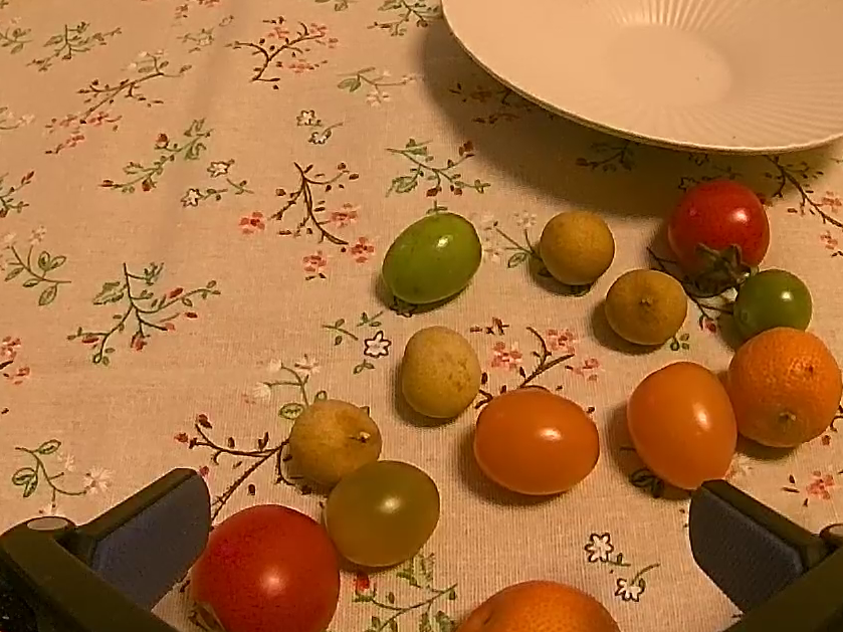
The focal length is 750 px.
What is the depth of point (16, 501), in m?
0.213
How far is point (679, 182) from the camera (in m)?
0.295
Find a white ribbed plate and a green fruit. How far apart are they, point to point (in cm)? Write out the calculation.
White ribbed plate: pixel (659, 27), depth: about 36.1 cm
Green fruit: pixel (435, 254), depth: about 25.0 cm
Offset across the image: about 17.2 cm
Depth offset = 36.1 - 25.0 = 11.1 cm
Distance = sqrt(offset across the image^2 + depth offset^2) = sqrt(17.2^2 + 11.1^2) = 20.5 cm
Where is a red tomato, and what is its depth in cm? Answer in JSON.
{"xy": [268, 568], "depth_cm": 17.5}
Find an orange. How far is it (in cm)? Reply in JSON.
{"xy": [782, 373], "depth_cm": 20.5}
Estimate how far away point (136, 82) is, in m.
0.341
